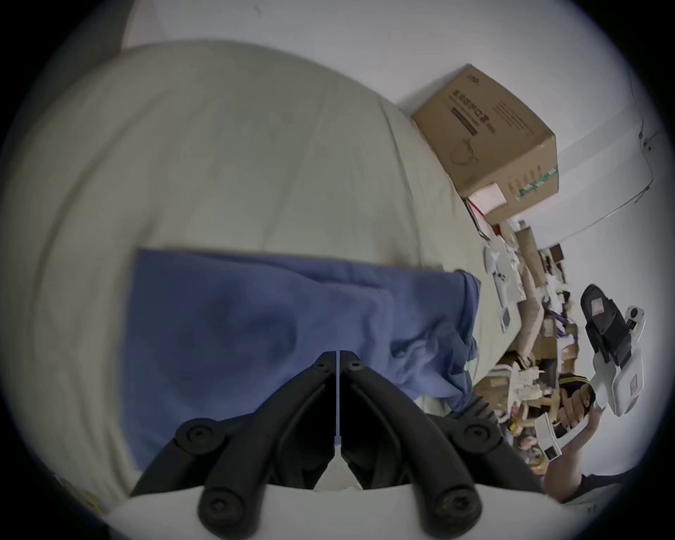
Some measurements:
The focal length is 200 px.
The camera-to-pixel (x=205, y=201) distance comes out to 6.0 inches.
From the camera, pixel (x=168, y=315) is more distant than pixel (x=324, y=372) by 0.9 inches.
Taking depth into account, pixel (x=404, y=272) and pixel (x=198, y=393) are 9.7 inches apart.
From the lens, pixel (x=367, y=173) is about 12.0 inches away.
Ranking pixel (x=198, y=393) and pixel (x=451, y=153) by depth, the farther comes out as pixel (x=451, y=153).
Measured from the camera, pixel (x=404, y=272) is 9.6 inches away.
